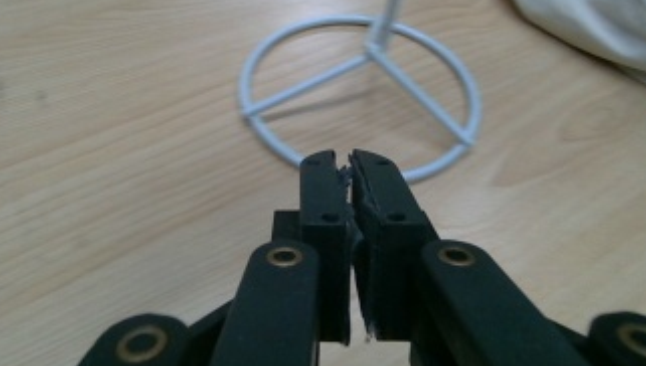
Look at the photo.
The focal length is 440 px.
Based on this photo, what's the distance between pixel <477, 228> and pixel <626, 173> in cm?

9.3

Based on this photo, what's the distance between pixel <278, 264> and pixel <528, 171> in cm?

19.5

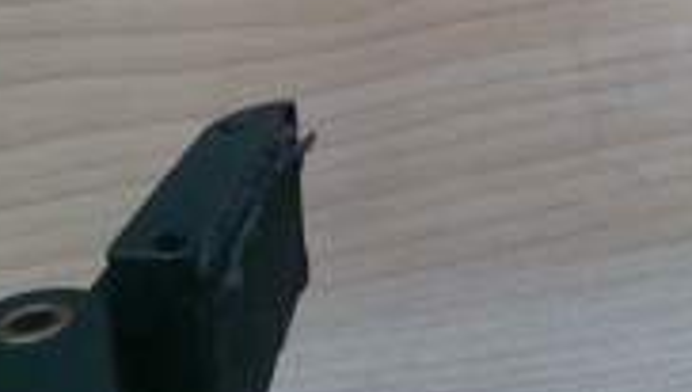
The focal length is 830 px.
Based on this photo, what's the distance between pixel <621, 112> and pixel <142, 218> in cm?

12.7

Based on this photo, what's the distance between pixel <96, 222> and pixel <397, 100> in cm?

6.8

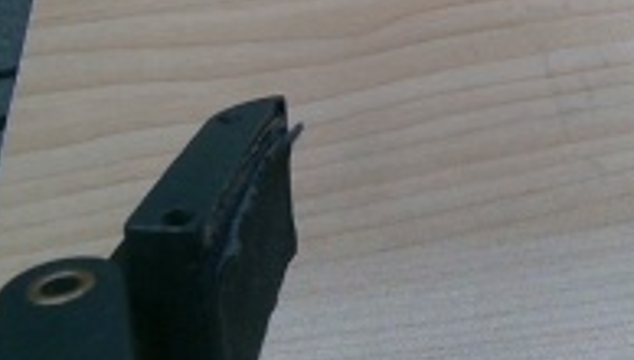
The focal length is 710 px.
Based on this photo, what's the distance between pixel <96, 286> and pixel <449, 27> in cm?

15.0

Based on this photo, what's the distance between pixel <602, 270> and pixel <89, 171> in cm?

12.9

